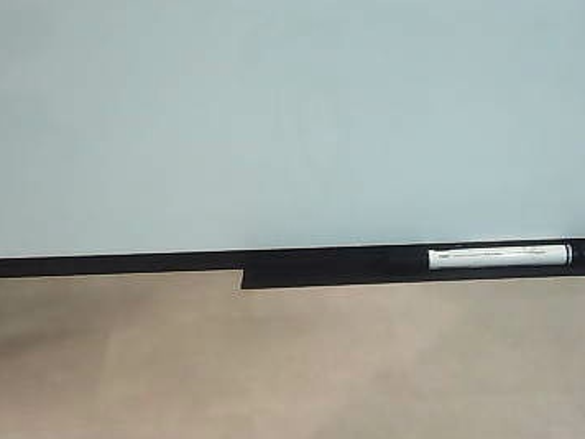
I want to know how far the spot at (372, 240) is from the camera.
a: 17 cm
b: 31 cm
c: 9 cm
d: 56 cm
d
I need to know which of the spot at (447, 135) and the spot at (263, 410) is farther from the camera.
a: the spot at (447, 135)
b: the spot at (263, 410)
b
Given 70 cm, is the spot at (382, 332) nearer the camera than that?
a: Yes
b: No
b
